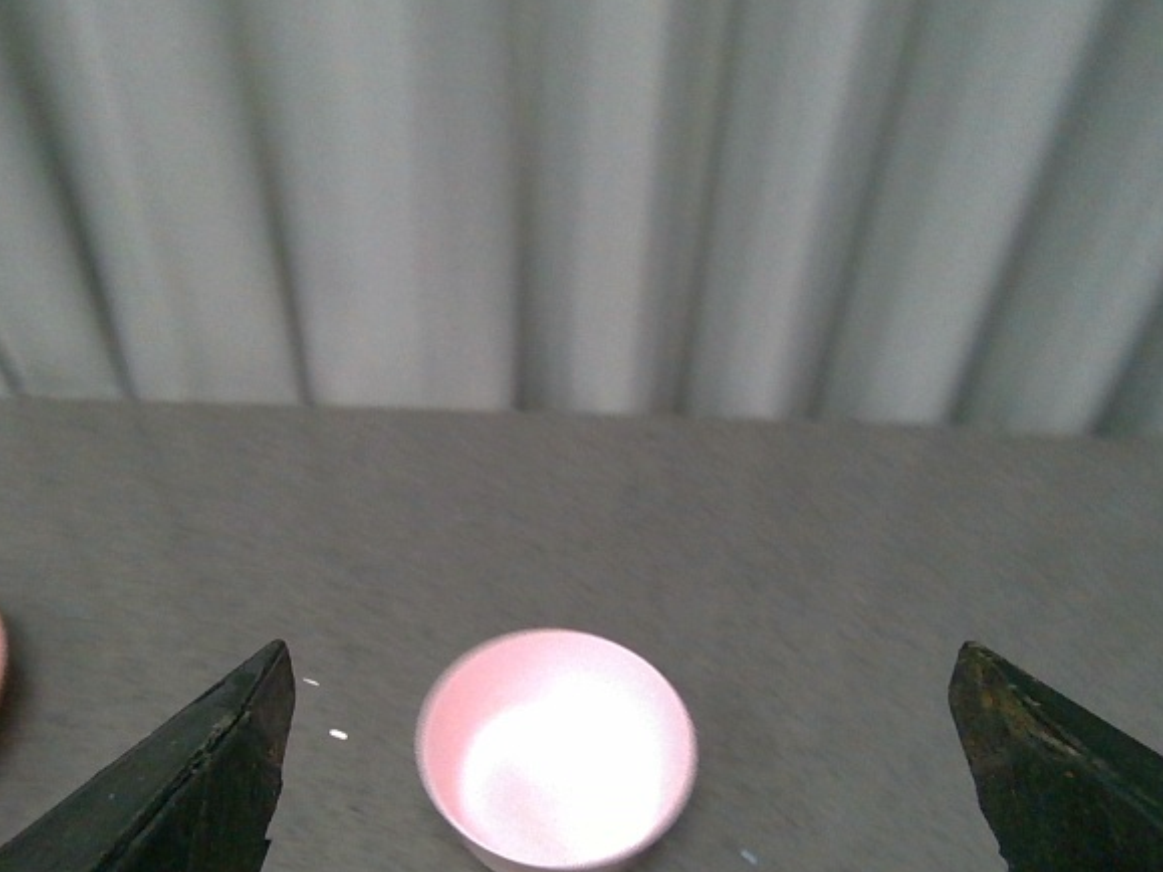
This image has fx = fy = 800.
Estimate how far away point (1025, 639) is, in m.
0.478
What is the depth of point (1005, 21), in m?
0.514
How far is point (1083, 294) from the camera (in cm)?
60.5
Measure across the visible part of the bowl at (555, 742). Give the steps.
Real span: about 12.1 cm
Opposite edges: (459, 657), (647, 844)
Span in the image = sqrt((647 - 459)^2 + (844 - 657)^2) = 265 px
